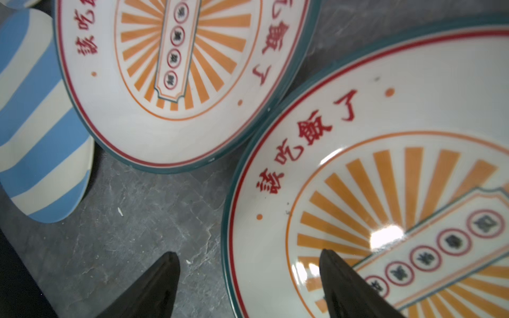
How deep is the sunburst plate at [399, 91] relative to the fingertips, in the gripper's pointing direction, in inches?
About 1.1 inches, forward only.
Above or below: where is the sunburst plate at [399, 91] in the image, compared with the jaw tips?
In the image, the sunburst plate at [399, 91] is above the jaw tips.
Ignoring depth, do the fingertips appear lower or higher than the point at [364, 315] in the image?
In the image, the fingertips appear higher than the point at [364, 315].
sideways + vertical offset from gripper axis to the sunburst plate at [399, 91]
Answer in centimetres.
The gripper should go 7.2 centimetres to the right and 7.7 centimetres up.
